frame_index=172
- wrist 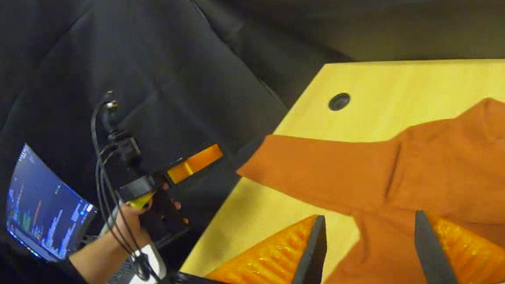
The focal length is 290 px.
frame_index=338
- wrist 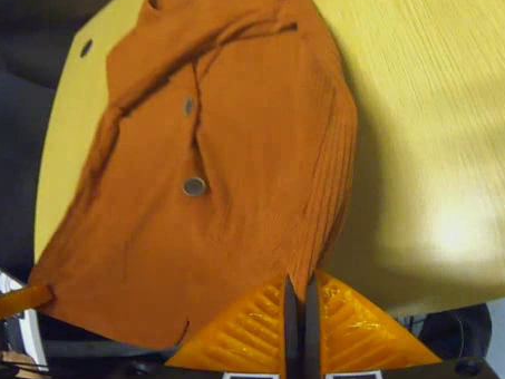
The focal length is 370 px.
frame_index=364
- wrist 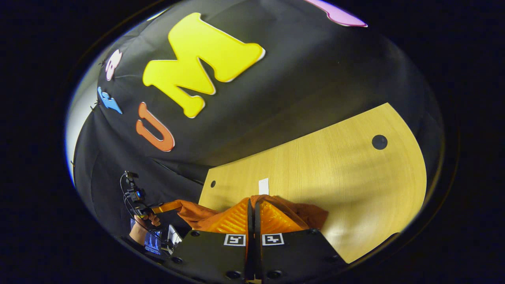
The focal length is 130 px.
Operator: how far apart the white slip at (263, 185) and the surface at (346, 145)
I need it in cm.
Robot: 35.3
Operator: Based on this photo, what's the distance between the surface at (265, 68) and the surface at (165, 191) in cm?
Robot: 109.2
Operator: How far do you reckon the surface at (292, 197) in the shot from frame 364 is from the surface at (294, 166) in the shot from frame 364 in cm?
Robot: 12.3
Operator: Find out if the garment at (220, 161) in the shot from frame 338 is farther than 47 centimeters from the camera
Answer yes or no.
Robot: No.
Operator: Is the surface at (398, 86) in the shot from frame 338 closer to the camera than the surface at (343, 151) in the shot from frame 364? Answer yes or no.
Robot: Yes.
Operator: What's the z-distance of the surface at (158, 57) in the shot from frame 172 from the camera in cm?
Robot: 71.5
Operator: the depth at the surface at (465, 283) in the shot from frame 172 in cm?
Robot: 6.6
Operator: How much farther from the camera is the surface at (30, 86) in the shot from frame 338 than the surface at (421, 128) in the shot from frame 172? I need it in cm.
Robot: 50.1
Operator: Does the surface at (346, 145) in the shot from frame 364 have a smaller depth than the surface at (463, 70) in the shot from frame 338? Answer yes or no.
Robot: No.
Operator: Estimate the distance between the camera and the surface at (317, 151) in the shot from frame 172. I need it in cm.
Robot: 55.0
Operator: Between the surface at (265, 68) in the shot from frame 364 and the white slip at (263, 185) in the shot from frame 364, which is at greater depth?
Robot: white slip at (263, 185) in the shot from frame 364
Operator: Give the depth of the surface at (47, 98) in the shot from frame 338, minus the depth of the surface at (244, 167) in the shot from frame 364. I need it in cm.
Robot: 31.7
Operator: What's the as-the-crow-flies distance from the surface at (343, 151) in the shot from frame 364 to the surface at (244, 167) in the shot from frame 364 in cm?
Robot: 46.6
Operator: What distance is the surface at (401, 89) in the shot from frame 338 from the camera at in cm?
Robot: 26.3
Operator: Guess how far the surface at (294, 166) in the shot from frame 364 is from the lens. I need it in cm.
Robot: 43.2
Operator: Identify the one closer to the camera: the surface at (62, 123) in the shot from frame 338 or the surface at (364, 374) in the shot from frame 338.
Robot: surface at (364, 374) in the shot from frame 338
